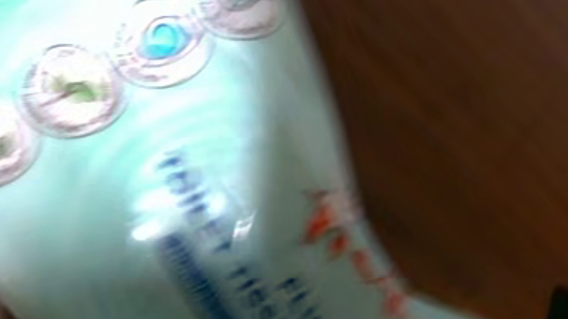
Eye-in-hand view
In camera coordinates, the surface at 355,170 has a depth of 119 millimetres.
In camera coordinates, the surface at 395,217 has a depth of 124 millimetres.
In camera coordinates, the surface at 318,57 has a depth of 114 millimetres.
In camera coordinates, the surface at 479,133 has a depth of 131 millimetres.
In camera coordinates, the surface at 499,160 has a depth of 134 millimetres.
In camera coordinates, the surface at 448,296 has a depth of 131 millimetres.
